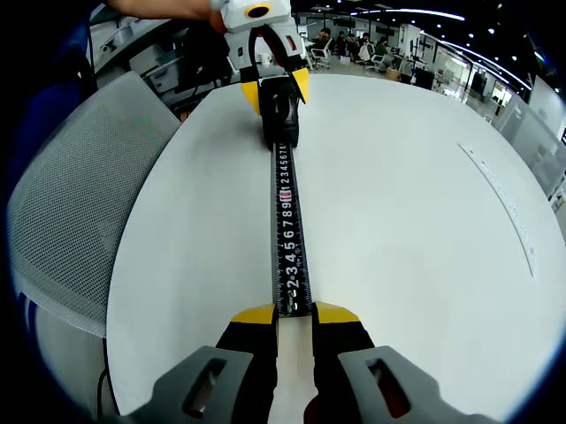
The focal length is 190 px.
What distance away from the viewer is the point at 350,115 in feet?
0.939

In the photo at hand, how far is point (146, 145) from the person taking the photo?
26.3 cm

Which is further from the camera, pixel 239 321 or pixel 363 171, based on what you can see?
pixel 363 171

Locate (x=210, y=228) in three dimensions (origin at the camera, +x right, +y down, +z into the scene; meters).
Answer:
(-0.077, 0.011, 0.170)

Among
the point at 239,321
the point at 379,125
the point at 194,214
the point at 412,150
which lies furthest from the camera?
the point at 379,125

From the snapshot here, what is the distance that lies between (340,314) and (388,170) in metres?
0.180

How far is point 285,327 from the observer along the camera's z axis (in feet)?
0.387

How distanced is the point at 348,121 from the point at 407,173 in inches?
5.41

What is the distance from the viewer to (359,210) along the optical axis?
0.559ft

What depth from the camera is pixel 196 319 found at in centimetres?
12.1

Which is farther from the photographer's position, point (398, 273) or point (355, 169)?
point (355, 169)

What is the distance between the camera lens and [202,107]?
383mm

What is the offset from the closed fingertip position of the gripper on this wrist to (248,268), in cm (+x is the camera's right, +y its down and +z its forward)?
(-3.8, -2.0, 2.0)

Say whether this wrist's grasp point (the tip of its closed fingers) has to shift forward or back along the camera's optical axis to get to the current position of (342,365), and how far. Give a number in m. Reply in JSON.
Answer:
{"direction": "back", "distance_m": 0.077}

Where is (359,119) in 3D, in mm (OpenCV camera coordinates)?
(119, -167, 276)

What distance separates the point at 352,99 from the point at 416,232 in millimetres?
328

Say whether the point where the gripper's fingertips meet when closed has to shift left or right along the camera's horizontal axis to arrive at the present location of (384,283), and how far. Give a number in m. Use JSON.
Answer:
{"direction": "right", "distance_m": 0.071}

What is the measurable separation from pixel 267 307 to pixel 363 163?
0.189m

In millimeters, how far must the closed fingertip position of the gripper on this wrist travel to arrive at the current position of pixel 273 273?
29

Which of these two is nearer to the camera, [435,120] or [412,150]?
[412,150]

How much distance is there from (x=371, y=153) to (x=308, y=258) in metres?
0.166

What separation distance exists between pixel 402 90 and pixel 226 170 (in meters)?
0.594

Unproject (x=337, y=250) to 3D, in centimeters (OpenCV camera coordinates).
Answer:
(3.9, 2.8, 15.0)

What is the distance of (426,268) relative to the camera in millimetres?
130

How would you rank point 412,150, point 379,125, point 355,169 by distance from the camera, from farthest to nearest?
point 379,125 → point 412,150 → point 355,169

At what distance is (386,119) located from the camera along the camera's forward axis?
0.915ft

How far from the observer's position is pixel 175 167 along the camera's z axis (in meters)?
0.236
